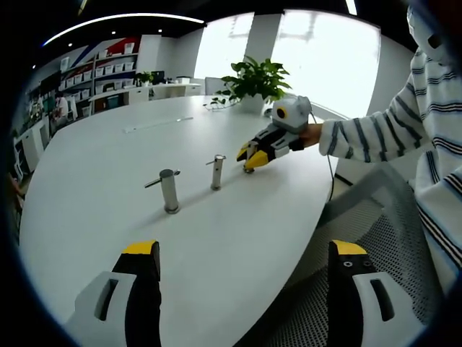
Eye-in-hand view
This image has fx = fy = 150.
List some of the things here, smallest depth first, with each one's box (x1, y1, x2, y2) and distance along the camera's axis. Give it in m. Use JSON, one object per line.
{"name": "green potted plant", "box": [210, 56, 291, 113], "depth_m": 0.741}
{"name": "green potted plant", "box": [135, 72, 153, 87], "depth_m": 2.146}

